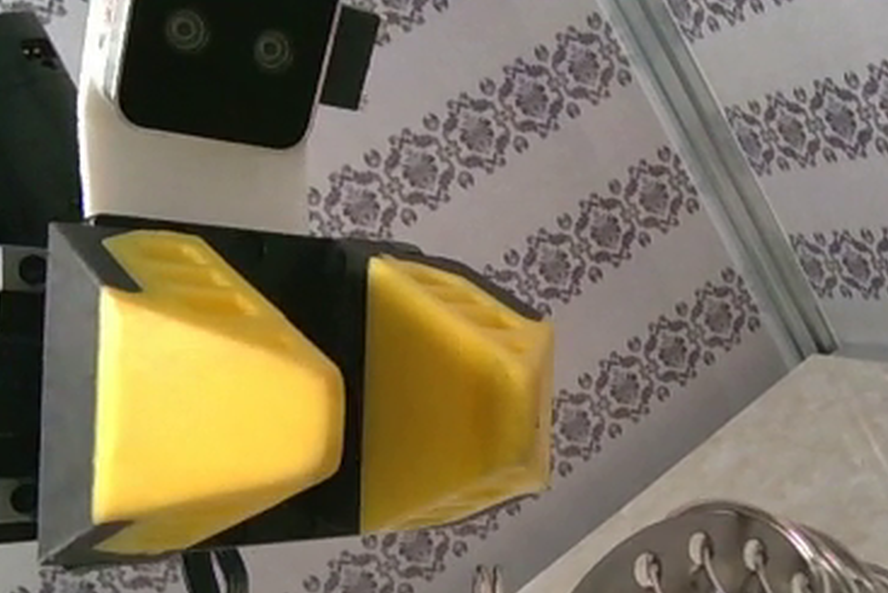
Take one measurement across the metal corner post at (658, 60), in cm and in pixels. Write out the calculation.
Physical span: about 5.0 cm
Edge pixels: (637, 72), (688, 45)
Span in pixels = sqrt((688 - 637)^2 + (72 - 45)^2) = 58 px
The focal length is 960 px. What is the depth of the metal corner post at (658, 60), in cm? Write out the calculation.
Depth = focal length * physical span / span in pixels = 960 * 5.0 / 58 = 82.8 cm
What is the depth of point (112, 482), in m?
0.131
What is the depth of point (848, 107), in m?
0.727
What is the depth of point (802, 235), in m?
0.872
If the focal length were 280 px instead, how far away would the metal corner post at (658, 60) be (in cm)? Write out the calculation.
Depth = focal length * physical span / span in pixels = 280 * 5.0 / 58 = 24.1 cm
